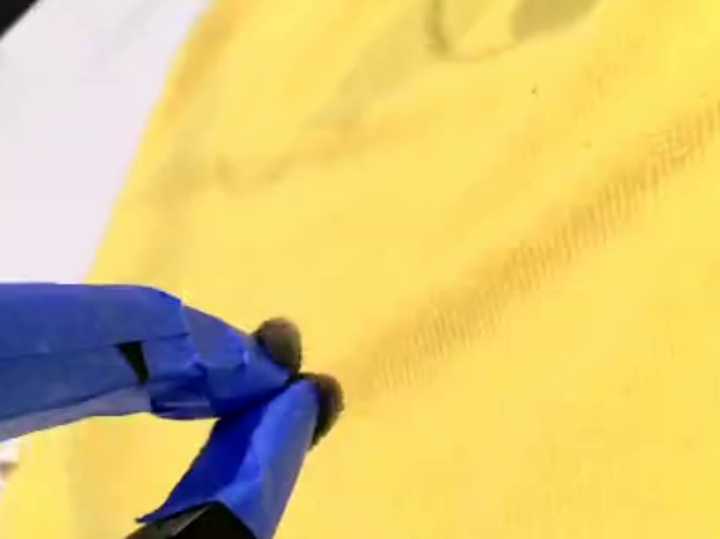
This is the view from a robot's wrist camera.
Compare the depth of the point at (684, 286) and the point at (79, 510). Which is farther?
In terms of distance to the camera, between the point at (684, 286) and the point at (79, 510) the larger belongs to the point at (79, 510).
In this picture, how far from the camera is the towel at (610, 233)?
The image puts the towel at (610, 233) at a depth of 185 millimetres.
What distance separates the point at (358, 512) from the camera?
As far as I can tell, the point at (358, 512) is 198 millimetres from the camera.
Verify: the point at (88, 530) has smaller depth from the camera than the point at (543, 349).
No.
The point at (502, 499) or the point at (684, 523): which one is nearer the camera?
Of the point at (502, 499) and the point at (684, 523), the lower depth value goes to the point at (684, 523).
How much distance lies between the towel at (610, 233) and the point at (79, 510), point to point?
The distance of the towel at (610, 233) from the point at (79, 510) is about 192 millimetres.
